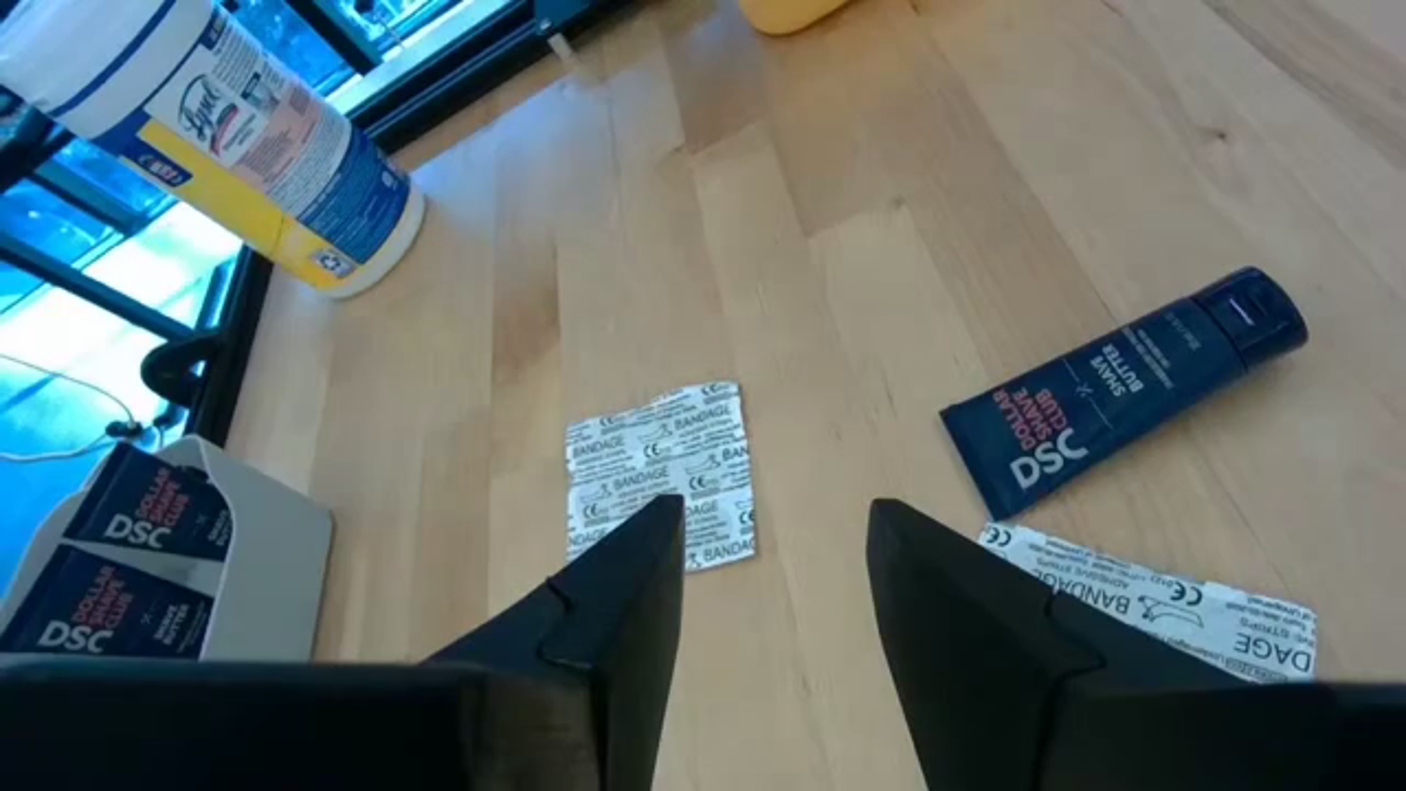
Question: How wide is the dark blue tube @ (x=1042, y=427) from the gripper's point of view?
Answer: Probably around 1.3 inches.

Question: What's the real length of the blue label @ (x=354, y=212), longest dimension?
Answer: That's around 2.8 inches.

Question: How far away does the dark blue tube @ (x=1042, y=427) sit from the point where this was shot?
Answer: It's roughly 9.2 inches from the lens.

